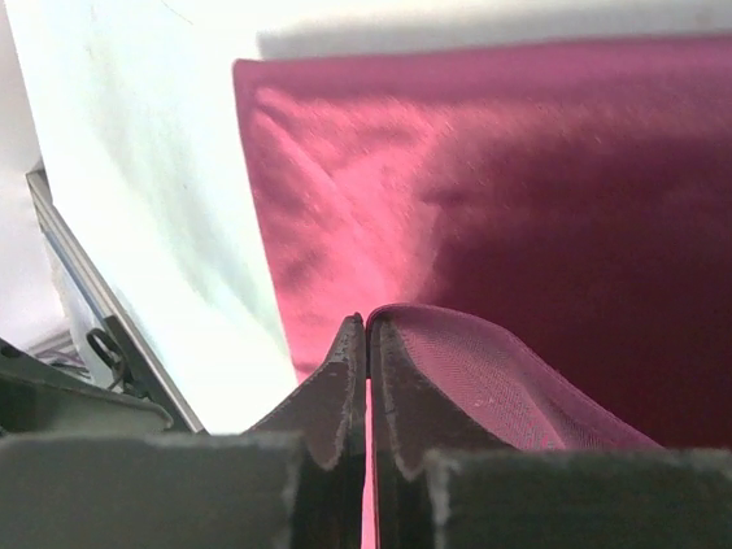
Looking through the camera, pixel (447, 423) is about 3.2 in away.
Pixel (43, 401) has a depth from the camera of 10.6 in.
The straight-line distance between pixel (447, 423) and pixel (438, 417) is 0.1 in.
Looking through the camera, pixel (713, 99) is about 3.4 in away.
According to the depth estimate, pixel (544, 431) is 4.9 in from the camera.
